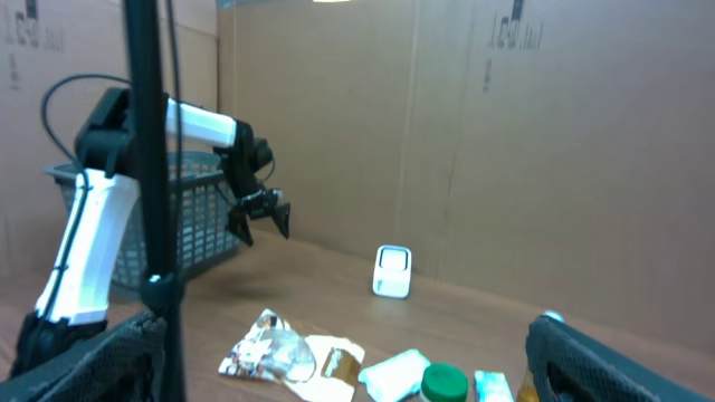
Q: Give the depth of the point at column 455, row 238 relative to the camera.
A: Around 38.6 inches
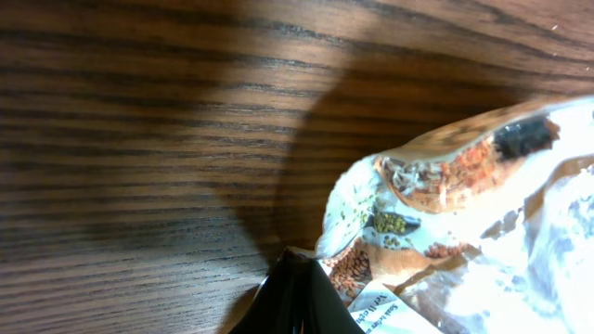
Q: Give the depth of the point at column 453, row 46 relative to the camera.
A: Around 2.7 inches
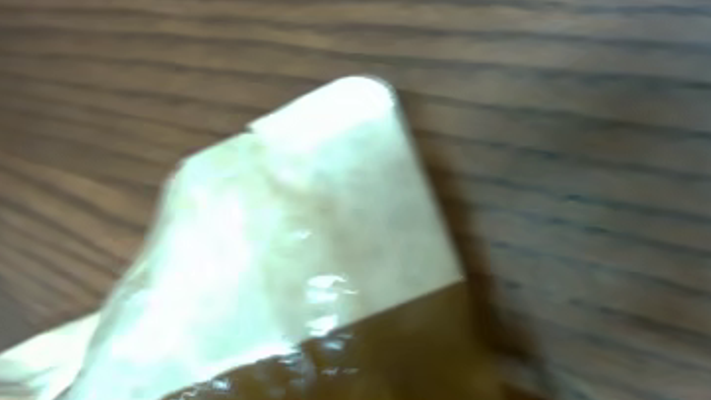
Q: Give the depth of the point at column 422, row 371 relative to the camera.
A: Around 4.6 inches
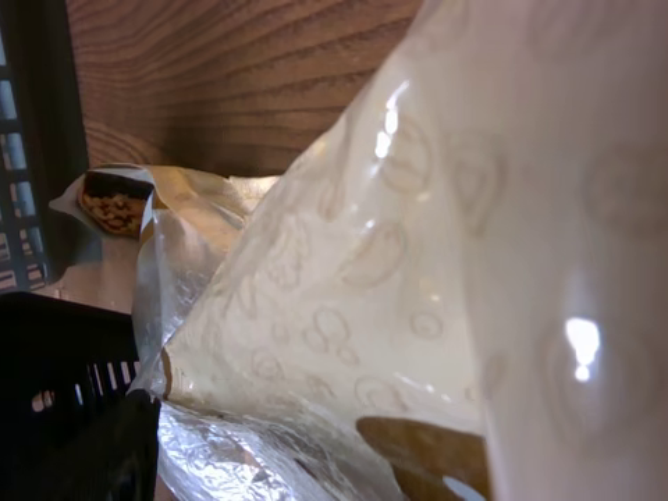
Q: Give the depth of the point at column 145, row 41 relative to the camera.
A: Around 8.1 inches
